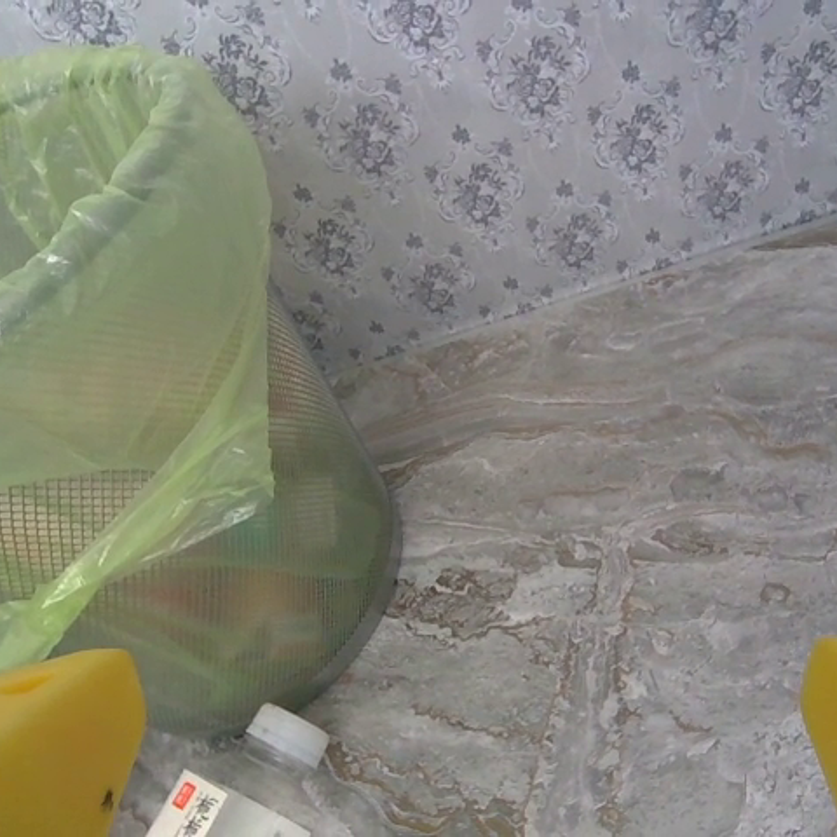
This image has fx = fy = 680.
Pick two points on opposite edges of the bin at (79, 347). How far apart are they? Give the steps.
True size: about 32.9 cm
Edge pixels: (153, 51), (153, 726)
Apparent size = 726 - 51 = 675 px
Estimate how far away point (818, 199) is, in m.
0.521
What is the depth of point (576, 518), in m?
0.409
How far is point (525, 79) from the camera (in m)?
0.432
